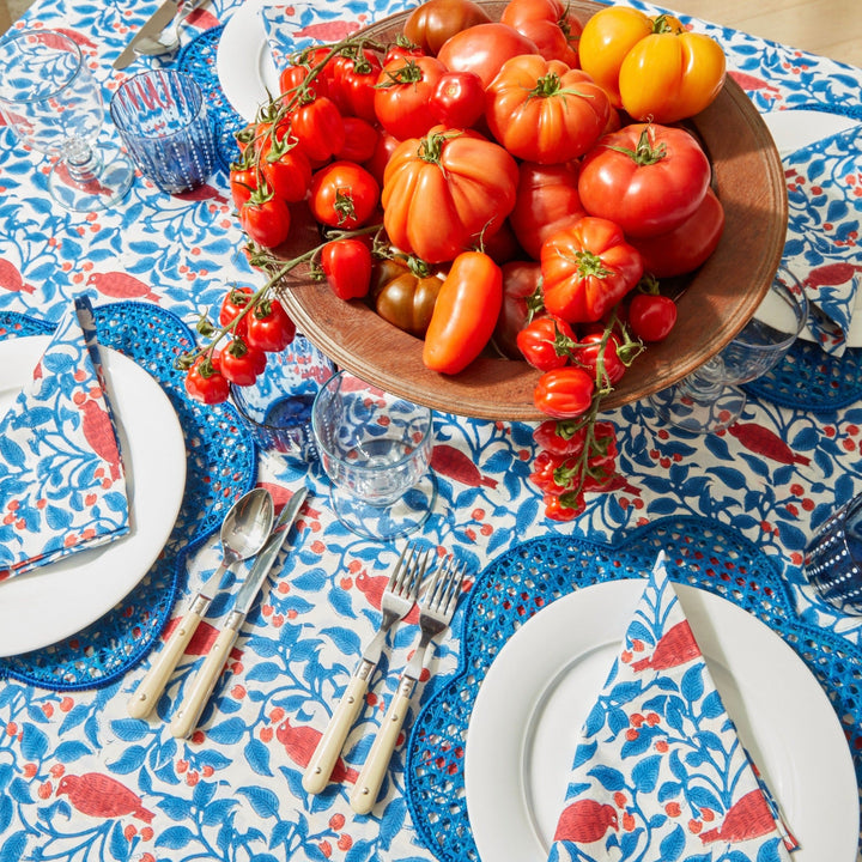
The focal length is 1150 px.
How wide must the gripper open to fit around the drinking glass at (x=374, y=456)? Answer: 8.9 centimetres.
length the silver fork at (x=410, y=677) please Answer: 19.6 centimetres.
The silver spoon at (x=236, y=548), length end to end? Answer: 20.0 centimetres.
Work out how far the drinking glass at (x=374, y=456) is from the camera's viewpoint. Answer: 92.8 centimetres.
